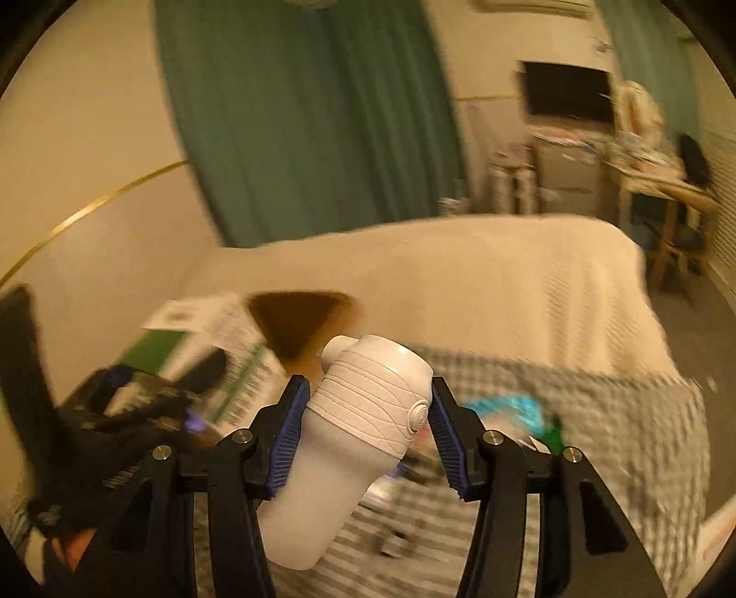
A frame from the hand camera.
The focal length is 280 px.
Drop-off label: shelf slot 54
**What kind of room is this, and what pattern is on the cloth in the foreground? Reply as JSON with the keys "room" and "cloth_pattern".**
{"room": "bedroom", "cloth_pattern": "checked"}

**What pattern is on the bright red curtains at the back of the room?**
The curtains are green rather than red, and they look plain.

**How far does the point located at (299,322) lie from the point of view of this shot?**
47 cm

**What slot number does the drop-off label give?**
The label gives slot number 54.

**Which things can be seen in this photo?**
There is a white bottle-like object between the gripper's jaws, an open box, a checked cloth, a bed with a pale cover, curtains, a dark screen, a desk and a chair.

